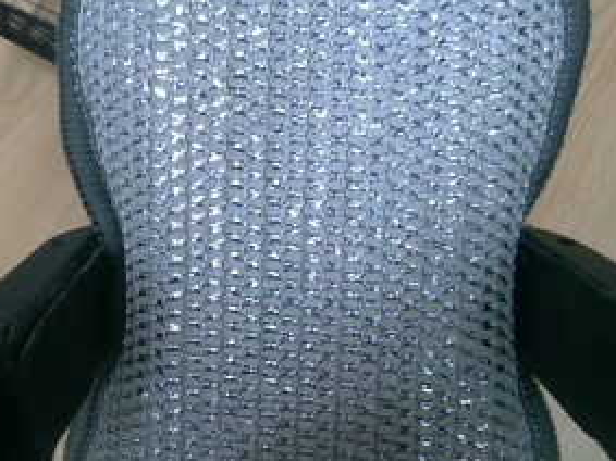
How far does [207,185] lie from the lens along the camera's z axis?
0.075m

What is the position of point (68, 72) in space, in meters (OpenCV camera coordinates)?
(-0.040, -0.026, 0.074)

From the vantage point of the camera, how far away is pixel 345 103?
0.076m

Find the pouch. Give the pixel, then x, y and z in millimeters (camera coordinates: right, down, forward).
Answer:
(314, 222), at (1, -1, 77)

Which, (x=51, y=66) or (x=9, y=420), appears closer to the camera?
(x=9, y=420)

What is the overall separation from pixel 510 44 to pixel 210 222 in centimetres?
5.6

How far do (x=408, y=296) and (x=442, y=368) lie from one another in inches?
0.55

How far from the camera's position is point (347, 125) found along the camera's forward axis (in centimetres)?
7.7

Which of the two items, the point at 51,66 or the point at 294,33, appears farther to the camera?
the point at 51,66

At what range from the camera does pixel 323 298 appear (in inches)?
3.10

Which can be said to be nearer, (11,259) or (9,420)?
(9,420)

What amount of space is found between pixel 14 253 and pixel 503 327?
23.1 centimetres

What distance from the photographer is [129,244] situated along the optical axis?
3.04 inches

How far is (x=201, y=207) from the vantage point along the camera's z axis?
76 millimetres

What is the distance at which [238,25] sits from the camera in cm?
7.4

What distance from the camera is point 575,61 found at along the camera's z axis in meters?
0.083

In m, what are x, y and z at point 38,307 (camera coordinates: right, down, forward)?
(-0.037, 0.011, 0.061)

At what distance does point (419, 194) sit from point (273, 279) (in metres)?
0.027
